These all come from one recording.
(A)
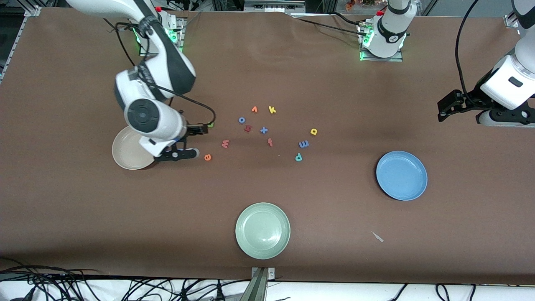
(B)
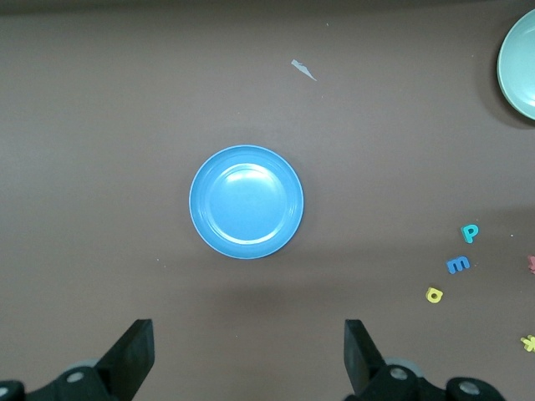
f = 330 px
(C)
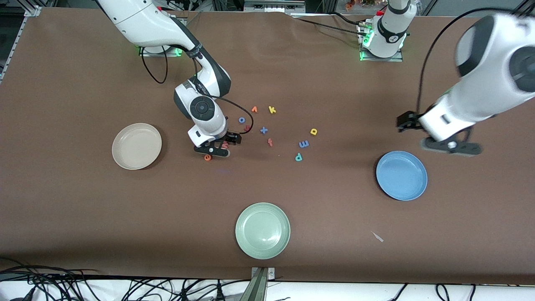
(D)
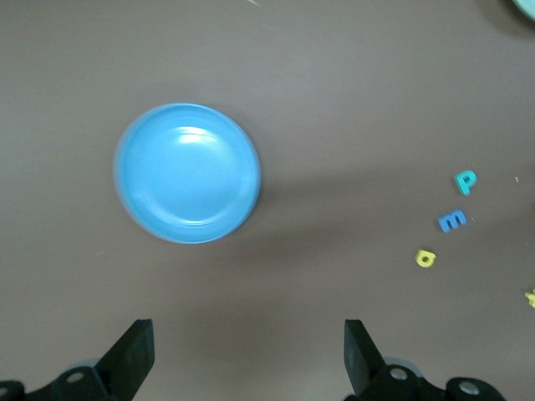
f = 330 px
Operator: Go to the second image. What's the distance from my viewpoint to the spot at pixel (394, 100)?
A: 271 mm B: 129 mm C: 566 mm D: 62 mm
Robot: C: 566 mm
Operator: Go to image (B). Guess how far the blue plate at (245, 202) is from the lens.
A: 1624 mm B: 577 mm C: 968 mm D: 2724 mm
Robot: B: 577 mm
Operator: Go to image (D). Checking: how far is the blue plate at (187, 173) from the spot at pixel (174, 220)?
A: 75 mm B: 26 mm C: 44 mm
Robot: A: 75 mm
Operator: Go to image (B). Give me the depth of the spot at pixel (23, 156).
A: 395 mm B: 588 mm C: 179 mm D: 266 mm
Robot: B: 588 mm
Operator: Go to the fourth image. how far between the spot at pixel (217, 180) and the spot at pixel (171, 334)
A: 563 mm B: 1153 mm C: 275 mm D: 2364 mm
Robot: C: 275 mm
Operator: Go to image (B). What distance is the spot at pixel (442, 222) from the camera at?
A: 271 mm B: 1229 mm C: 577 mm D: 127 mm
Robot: C: 577 mm
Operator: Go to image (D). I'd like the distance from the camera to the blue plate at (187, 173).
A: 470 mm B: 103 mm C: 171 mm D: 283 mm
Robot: A: 470 mm
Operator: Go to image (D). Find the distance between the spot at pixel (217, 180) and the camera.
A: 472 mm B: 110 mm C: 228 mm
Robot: A: 472 mm
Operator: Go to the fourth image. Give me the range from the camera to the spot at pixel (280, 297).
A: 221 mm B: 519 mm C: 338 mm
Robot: B: 519 mm
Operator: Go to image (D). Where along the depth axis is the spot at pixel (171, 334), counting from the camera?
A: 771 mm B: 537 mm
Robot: B: 537 mm
